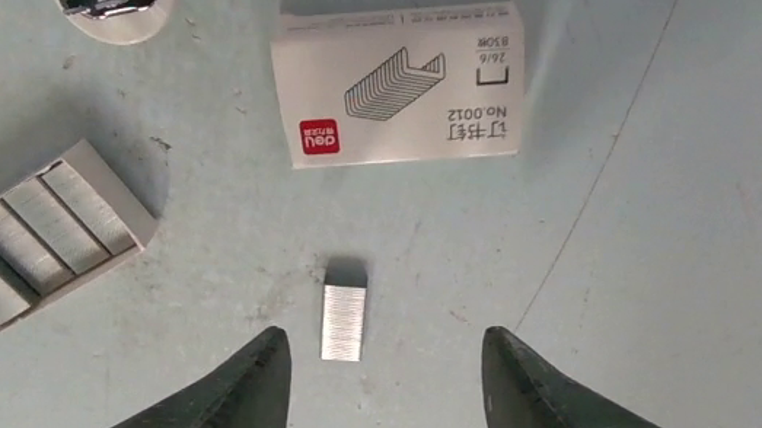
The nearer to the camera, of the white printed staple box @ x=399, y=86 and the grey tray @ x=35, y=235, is the white printed staple box.
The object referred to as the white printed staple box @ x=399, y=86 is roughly 2.1 inches long.
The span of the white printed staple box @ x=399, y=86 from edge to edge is 1.3 inches.
